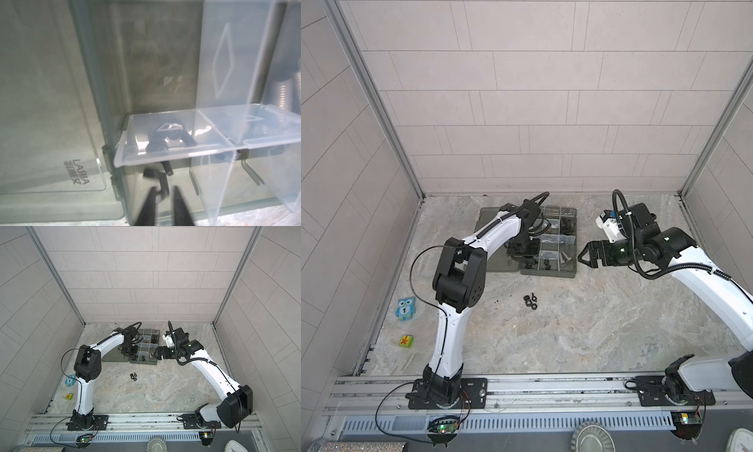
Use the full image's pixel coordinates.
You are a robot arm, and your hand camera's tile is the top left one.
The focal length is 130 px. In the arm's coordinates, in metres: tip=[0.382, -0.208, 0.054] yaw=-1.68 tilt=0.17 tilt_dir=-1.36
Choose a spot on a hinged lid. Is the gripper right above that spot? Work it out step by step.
Hinged lid: at (39, 98)
Where the gripper would land: (157, 154)
Error right in the picture ≈ -0.088 m
Error up in the picture ≈ 0.061 m
Picture right, in the arm's axes = (cos(yaw), sin(yaw)) = (cos(-1.68), sin(-1.68)) = (-0.109, -0.994)
Picture up, in the arm's axes = (-sin(yaw), cos(yaw)) = (0.994, -0.109)
Move = error right × picture right + error up × picture up = -0.088 × (-0.109, -0.994) + 0.061 × (0.994, -0.109) = (0.070, 0.081) m
Goal = tip + move = (0.382, -0.208) + (0.070, 0.081) = (0.452, -0.127) m
Distance to move = √(0.070² + 0.081²) = 0.107 m
Lined up (within 0.02 m)? 0.107 ≥ 0.02, so no
